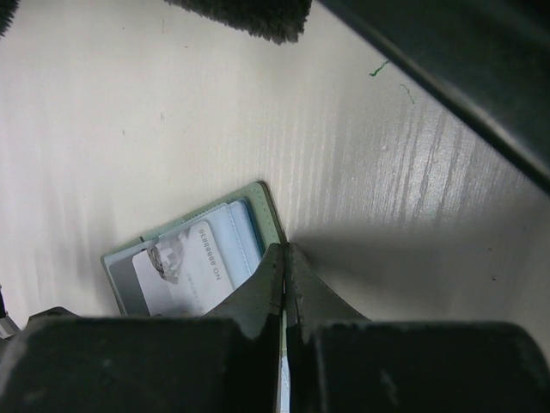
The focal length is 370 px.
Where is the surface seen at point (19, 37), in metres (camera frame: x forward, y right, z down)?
(0.313, -0.211, -0.140)

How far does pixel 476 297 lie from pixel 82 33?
266mm

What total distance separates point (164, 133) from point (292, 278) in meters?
0.129

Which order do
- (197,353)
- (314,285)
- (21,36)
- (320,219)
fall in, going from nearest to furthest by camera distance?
(197,353)
(314,285)
(320,219)
(21,36)

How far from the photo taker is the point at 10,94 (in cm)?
34.9

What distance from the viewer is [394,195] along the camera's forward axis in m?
0.120

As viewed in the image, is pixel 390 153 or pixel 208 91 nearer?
pixel 390 153

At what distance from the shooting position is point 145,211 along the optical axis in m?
0.223

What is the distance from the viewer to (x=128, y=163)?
0.749ft

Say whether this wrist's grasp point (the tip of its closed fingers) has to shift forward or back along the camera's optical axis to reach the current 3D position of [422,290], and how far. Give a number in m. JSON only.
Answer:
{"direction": "back", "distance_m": 0.031}

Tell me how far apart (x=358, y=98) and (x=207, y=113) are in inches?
3.08

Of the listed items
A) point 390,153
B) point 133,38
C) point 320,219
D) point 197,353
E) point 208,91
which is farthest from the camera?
point 133,38

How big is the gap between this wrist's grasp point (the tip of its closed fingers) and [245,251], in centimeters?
2.1

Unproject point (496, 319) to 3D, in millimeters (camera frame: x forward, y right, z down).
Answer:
(105, 65, 33)

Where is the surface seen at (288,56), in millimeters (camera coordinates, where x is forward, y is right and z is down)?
(140, 5, -56)

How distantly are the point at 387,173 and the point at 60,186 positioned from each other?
27.8cm

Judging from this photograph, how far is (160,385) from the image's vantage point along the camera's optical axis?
0.100 ft

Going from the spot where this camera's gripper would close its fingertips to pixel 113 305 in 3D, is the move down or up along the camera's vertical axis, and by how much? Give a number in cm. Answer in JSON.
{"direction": "down", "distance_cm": 5.4}

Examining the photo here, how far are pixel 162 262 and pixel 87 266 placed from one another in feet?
0.434

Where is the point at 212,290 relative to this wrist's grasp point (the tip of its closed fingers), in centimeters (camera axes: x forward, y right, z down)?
(2.6, -3.3, 2.2)

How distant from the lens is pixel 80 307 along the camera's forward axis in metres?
0.318

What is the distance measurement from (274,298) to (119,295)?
0.603 ft

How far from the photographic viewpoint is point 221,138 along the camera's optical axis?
0.171 metres

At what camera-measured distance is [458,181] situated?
10.6 centimetres

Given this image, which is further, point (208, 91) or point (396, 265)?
point (208, 91)

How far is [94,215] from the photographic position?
0.888 ft

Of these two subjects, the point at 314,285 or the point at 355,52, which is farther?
the point at 355,52
